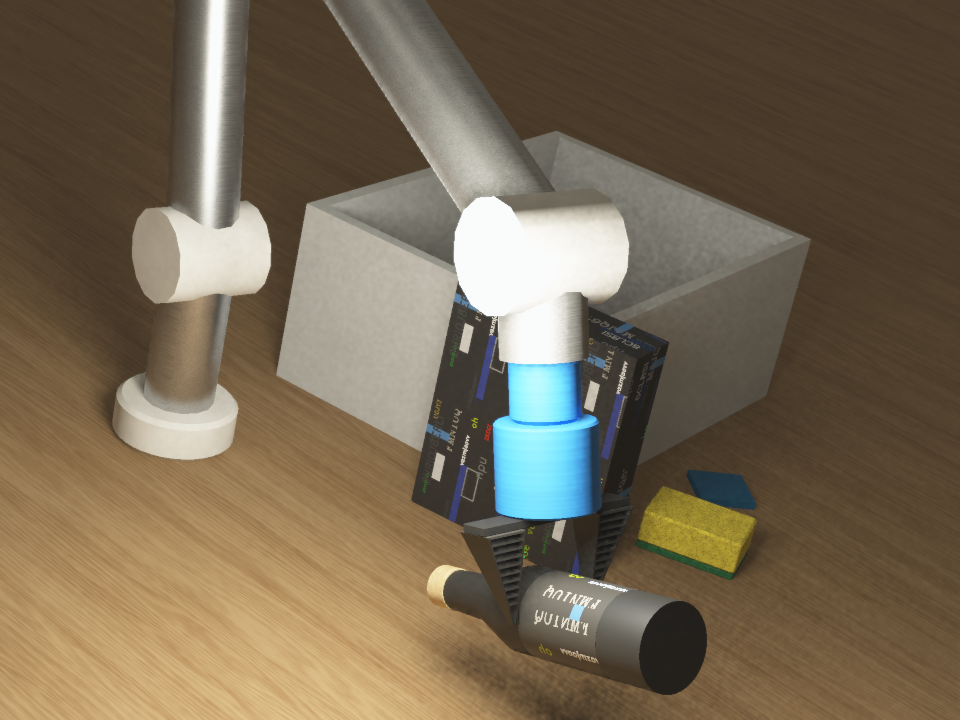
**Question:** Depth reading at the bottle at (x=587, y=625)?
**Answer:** About 137 cm.

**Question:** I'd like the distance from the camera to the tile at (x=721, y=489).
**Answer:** About 191 cm.

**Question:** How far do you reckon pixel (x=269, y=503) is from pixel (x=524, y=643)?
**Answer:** About 39 cm.

